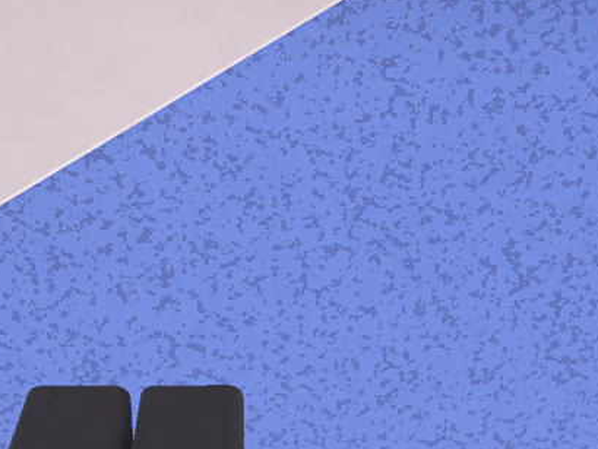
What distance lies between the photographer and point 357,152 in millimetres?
186

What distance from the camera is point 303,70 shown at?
0.18 m

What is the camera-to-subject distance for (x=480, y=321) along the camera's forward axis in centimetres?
20.5

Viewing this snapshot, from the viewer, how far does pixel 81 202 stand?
184 millimetres

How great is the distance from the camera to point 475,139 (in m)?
0.19

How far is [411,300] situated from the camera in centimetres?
20.1
